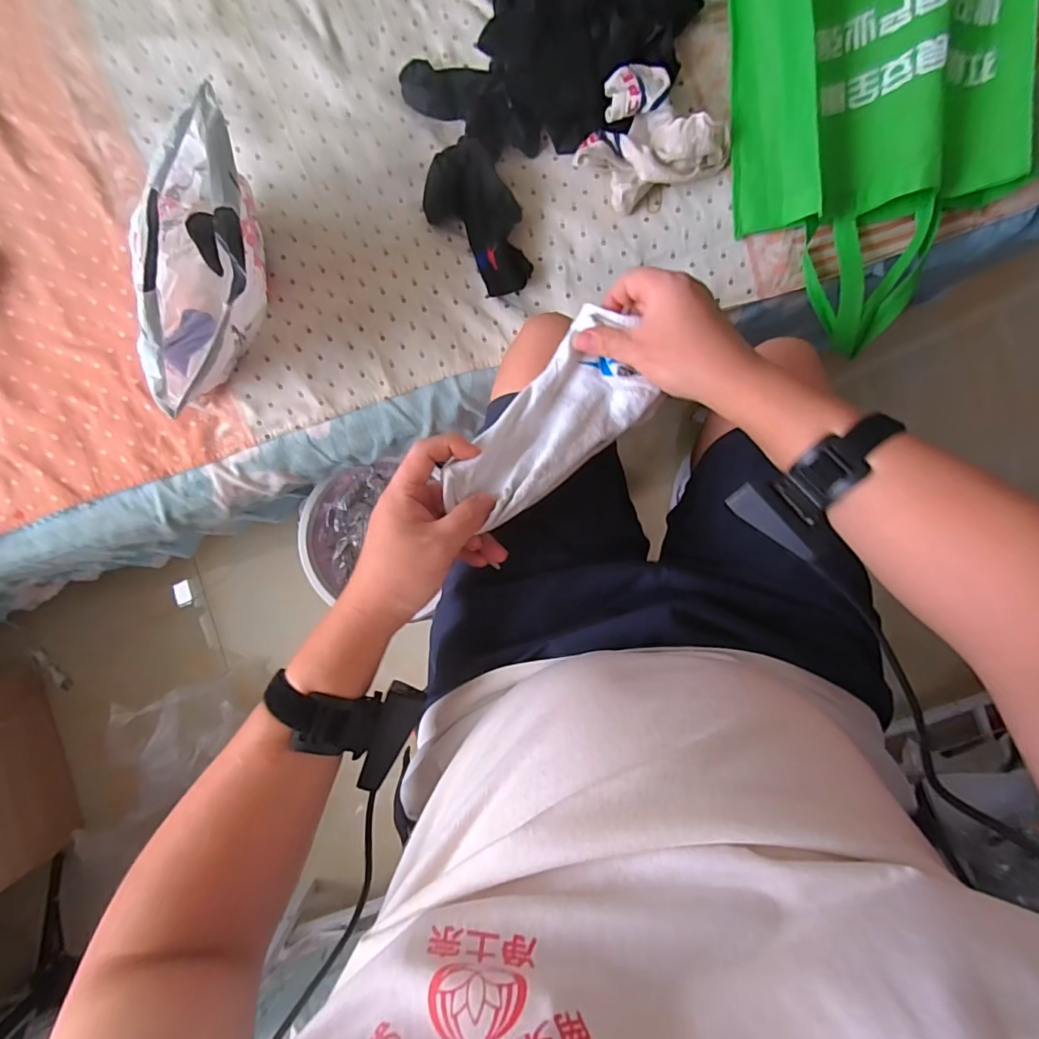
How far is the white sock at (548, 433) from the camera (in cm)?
39.7
